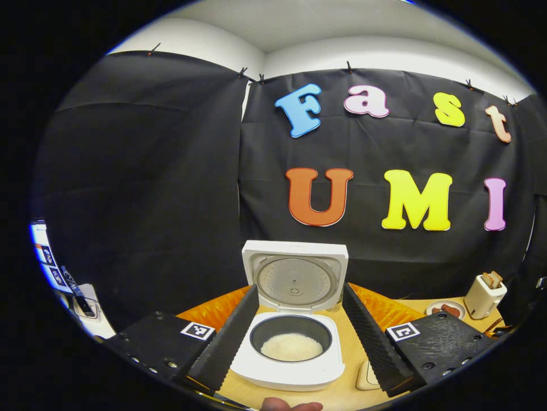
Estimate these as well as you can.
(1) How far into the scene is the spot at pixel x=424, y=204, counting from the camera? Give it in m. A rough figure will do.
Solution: approx. 0.57 m
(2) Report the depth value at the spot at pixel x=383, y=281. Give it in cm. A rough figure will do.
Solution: approx. 64 cm
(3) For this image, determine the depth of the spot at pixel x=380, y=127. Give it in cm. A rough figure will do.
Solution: approx. 65 cm
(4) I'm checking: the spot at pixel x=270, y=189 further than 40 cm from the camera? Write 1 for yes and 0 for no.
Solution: 1
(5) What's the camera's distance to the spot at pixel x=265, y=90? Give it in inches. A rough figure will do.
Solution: approx. 36 in
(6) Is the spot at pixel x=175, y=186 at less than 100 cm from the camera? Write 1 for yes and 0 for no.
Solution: 1
